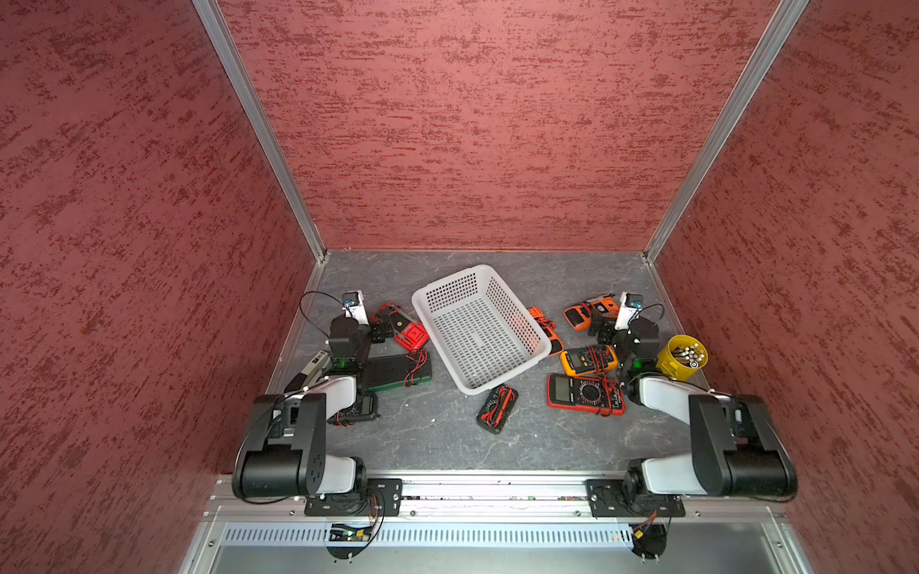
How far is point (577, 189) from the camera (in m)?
1.066
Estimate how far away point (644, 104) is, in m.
0.869
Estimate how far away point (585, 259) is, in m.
1.225
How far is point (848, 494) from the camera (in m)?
0.616
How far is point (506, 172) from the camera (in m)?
1.022
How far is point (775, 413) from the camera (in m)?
0.762
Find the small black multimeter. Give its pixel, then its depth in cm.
(368, 407), 84.4 cm
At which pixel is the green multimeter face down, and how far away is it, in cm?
(384, 371), 91.5 cm
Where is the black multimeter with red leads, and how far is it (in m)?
(492, 416), 0.822 m
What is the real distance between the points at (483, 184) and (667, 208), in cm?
60.5
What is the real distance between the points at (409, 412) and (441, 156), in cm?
70.0
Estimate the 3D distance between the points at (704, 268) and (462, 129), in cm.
79.2
